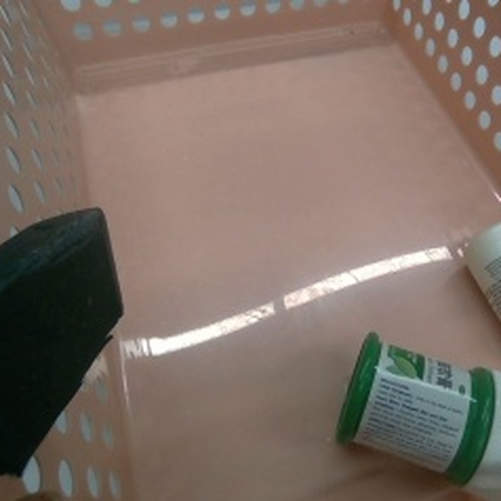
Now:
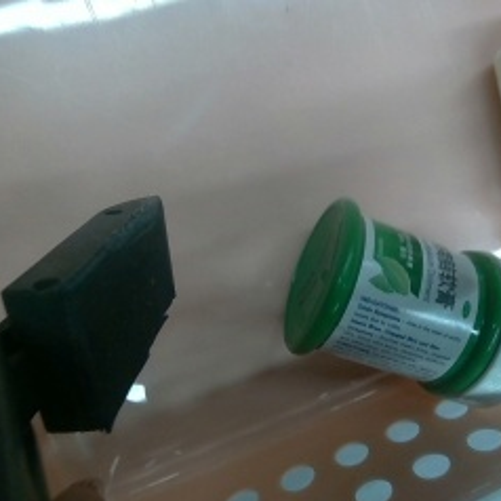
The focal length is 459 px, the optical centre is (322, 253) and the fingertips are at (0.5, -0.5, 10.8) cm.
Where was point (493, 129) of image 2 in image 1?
[477, 303]
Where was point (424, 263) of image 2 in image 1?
[425, 362]
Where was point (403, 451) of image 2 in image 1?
out of view
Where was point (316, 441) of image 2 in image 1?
out of view
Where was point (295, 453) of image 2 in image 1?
out of view
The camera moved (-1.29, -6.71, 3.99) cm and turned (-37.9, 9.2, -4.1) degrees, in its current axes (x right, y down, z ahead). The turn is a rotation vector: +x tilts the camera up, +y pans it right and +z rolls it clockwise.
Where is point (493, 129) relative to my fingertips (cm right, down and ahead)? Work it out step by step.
In image 1: (477, 303)
Lens distortion: small
With the camera's turn undone = (477, 303) rotated by (37.9, -9.2, 4.1) degrees = (421, -15)
Parallax in y = -15 - 129 = -144 px
Pixels from centre = -15 - 253 = -268 px
Depth = (focal length * move down - pixels from centre * move ahead) / parallax = (459 * (-6.71) - (-268) * 3.99) / (-144) = (-3079.89 - (-1069.32)) / (-144) = -2010.57 / (-144) = 14.0 cm
Right of the camera = (x - centre x) * depth / focal length = (493 - 322) * 14.0 / 459 = 5.2 cm
Down from the camera = (y - centre y) * depth / focal length = (129 - 253) * 14.0 / 459 = -3.8 cm
Offset = (right, down, depth) - fingertips = (5.2, -3.8, 14.0) - (0.5, -0.5, 10.8) = (4.7, -3.3, 3.2) cm
Between the fingers? no
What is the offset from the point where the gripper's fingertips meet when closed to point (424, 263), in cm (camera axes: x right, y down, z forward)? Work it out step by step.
In image 1: (425, 362)
Lens distortion: small
With the camera's turn undone = (425, 362) rotated by (37.9, -9.2, 4.1) degrees = (354, 49)
Parallax in y = 49 - 263 = -214 px
Pixels from centre = 49 - 253 = -204 px
Depth = (focal length * move down - pixels from centre * move ahead) / parallax = (459 * (-6.71) - (-204) * 3.99) / (-214) = (-3079.89 - (-813.96)) / (-214) = -2265.93 / (-214) = 10.6 cm
Right of the camera = (x - centre x) * depth / focal length = (424 - 322) * 10.6 / 459 = 2.4 cm
Down from the camera = (y - centre y) * depth / focal length = (263 - 253) * 10.6 / 459 = 0.2 cm
Offset = (right, down, depth) - fingertips = (2.4, 0.2, 10.6) - (0.5, -0.5, 10.8) = (1.9, 0.7, -0.2) cm
Between the fingers? yes
